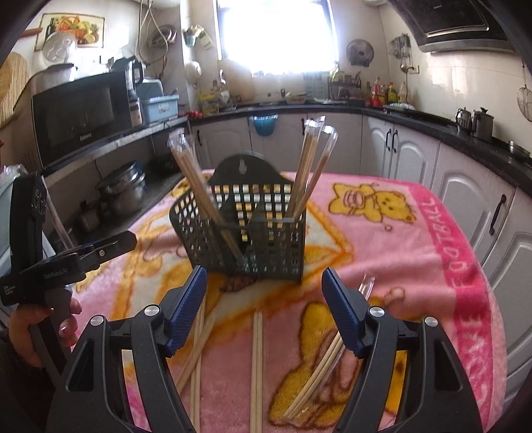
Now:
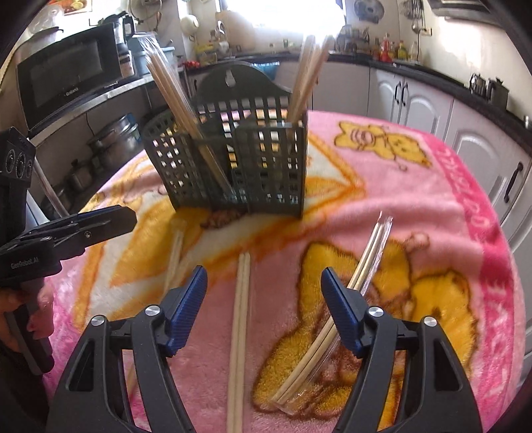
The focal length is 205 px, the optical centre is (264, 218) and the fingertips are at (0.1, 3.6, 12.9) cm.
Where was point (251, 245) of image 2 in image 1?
[262, 307]
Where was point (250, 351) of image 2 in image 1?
[266, 383]
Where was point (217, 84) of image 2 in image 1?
[232, 169]
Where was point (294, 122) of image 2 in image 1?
[296, 217]
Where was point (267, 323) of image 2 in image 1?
[277, 363]
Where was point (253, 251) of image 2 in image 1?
[264, 311]
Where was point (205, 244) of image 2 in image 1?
[225, 305]
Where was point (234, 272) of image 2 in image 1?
[251, 326]
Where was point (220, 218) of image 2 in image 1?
[235, 284]
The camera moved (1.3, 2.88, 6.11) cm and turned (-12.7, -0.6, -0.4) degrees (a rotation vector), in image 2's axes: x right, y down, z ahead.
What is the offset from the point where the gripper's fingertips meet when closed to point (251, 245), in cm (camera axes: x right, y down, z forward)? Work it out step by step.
In image 1: (262, 307)
Lens distortion: small
Corrected for the turn = (262, 307) rotated by (12.7, 0.6, 0.4) degrees = (264, 257)
Parallax in x = 264 - 251 = 13 px
Pixels from centre = 264 - 264 = 0 px
Depth = (focal length * move right - pixels from centre * move ahead) / parallax = (205 * 1.3 - 0 * 6.11) / 13 = (266.5 - 0) / 13 = 266.5 / 13 = 20.5 cm
Right of the camera = (x - centre x) * depth / focal length = (251 - 264) * 20.5 / 205 = -1.3 cm
Down from the camera = (y - centre y) * depth / focal length = (245 - 218) * 20.5 / 205 = 2.7 cm
From the fingertips = (right, down, depth) - fingertips = (-1.3, 2.7, 20.5) - (0.1, 3.6, 12.9) = (-1.4, -0.9, 7.6) cm
Between the fingers? no
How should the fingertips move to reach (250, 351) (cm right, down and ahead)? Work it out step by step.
In image 1: (266, 383)
Lens distortion: too large to triangulate
Depth ≈ 13.2 cm
Right of the camera ≈ -1.0 cm
Down from the camera ≈ 10.1 cm
From the fingertips = (right, down, depth) - fingertips = (-1.0, 10.1, 13.2) - (0.1, 3.6, 12.9) = (-1.1, 6.5, 0.3) cm
Between the fingers? no
